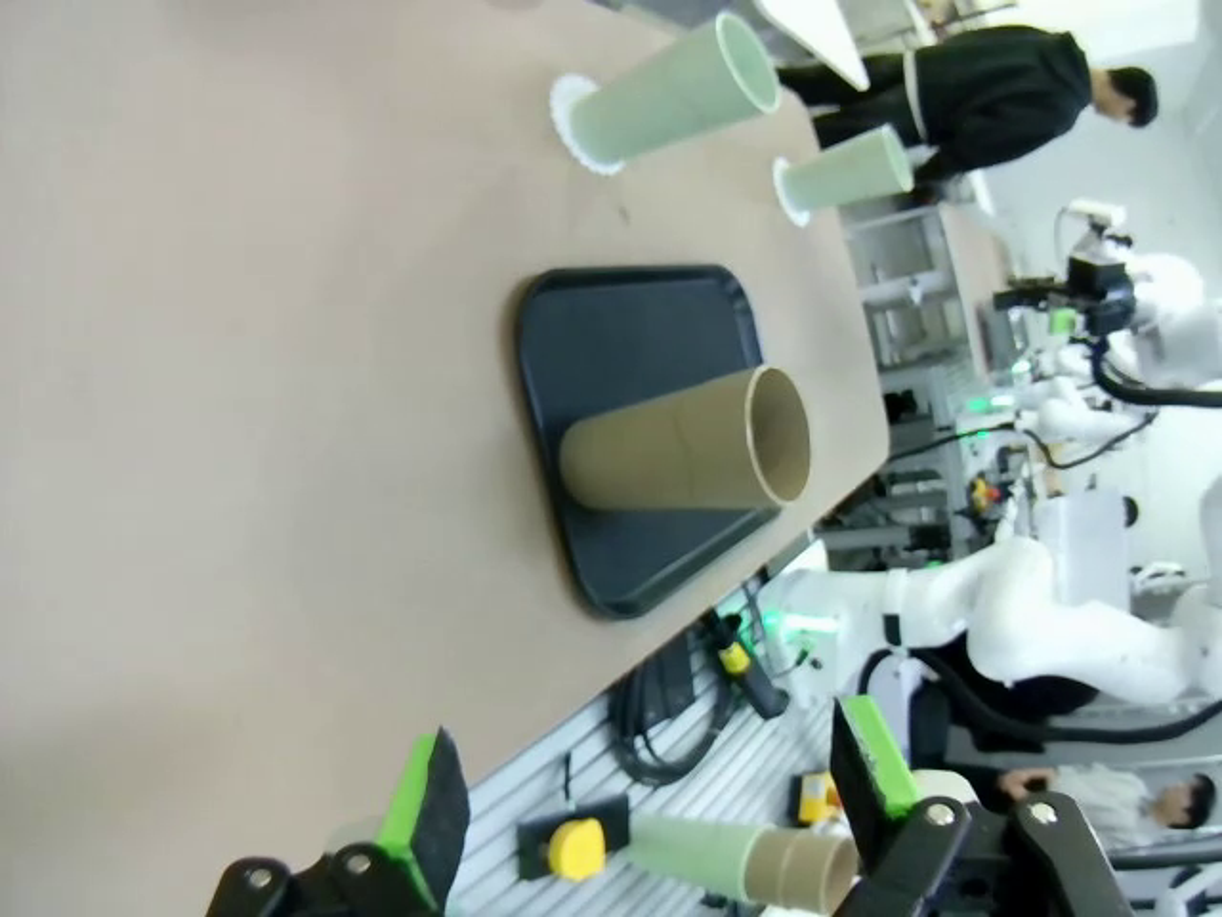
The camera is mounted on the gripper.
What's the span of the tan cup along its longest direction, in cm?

It comes to about 16.8 centimeters.

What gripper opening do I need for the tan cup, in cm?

Looks like 7.4 centimeters.

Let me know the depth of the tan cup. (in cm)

The camera is 40.3 centimeters from the tan cup.

